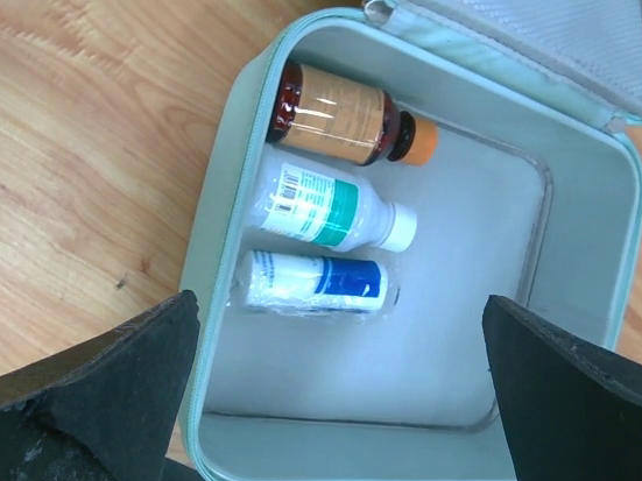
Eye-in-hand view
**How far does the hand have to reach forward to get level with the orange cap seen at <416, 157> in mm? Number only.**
144

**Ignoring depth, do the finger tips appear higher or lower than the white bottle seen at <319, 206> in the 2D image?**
lower

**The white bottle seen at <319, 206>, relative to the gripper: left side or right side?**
left

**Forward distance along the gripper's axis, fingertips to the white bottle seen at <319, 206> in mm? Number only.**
98

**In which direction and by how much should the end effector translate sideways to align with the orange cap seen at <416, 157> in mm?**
43 right

